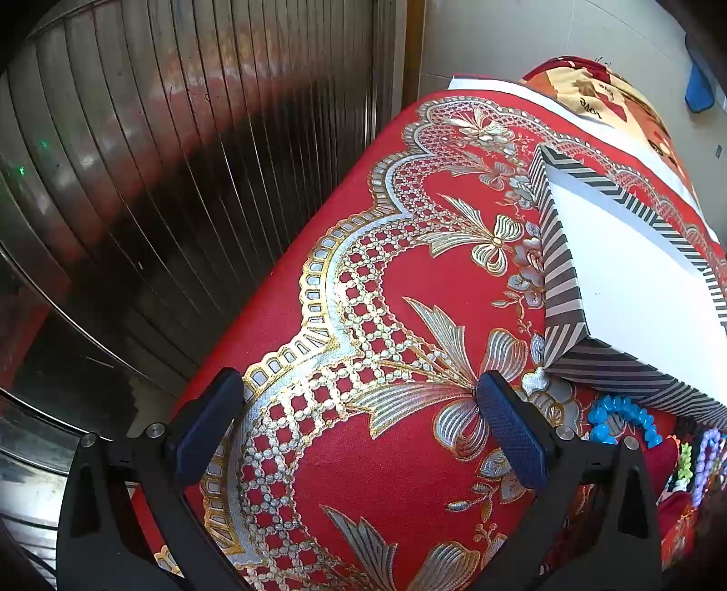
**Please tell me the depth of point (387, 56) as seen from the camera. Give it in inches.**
17.7 inches

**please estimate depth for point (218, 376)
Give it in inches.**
3.8 inches

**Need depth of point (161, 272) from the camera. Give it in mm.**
193 millimetres

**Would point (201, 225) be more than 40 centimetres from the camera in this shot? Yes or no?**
no

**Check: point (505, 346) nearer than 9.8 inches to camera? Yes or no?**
yes

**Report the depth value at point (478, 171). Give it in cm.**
22.1 centimetres

